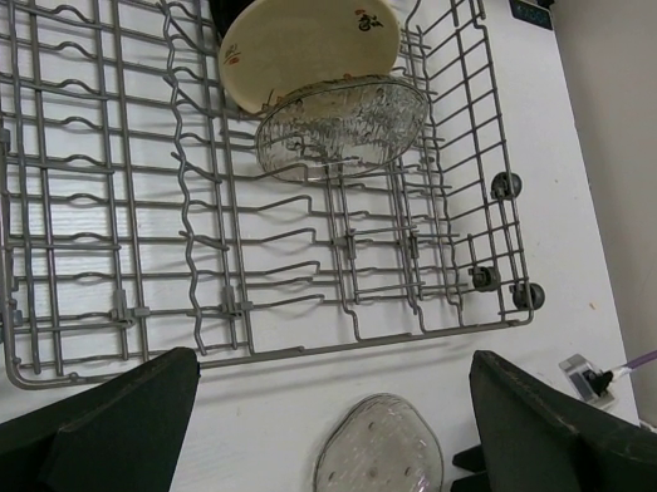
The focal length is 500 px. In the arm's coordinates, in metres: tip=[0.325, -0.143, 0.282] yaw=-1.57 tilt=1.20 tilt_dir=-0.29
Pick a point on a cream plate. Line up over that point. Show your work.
Cream plate: at (308, 49)
Going straight down, the gripper lands at: (128, 389)
Error right in the image ≈ 0.096 m
Error up in the image ≈ 0.279 m
Image right, in the arm's axes = (cos(yaw), sin(yaw)) = (cos(-1.57), sin(-1.57)) = (0.001, -1.000)
Image up, in the arm's axes = (-sin(yaw), cos(yaw)) = (1.000, 0.001)
Move = error right × image right + error up × image up = 0.096 × (0.001, -1.000) + 0.279 × (1.000, 0.001) = (0.279, -0.096) m
Goal = tip + move = (0.325, -0.143) + (0.279, -0.096) = (0.604, -0.239) m
Length of the move = √(0.279² + (-0.096)²) = 0.295 m
Lined up to begin with (within 0.02 m)? 0.295 ≥ 0.02, so no
